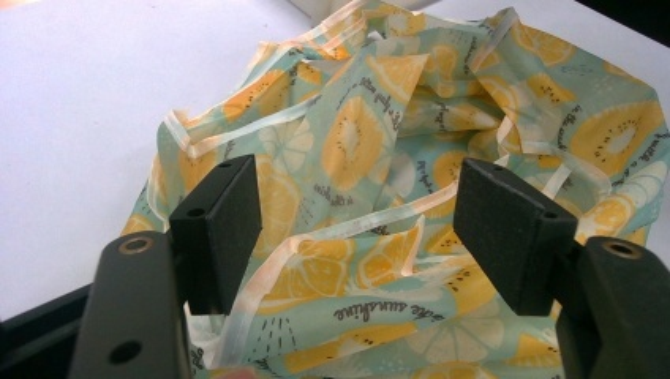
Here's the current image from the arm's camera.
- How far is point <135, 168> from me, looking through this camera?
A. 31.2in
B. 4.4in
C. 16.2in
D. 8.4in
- D
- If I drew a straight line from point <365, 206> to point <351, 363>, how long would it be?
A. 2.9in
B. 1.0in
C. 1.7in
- A
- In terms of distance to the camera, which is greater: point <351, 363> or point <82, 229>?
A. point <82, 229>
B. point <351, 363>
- A
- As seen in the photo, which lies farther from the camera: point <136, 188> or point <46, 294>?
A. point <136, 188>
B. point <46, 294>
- A
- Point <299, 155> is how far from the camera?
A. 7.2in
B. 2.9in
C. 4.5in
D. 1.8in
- A
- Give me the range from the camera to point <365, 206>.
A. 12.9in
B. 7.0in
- B
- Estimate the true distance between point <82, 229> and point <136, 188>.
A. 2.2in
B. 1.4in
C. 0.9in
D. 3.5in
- B
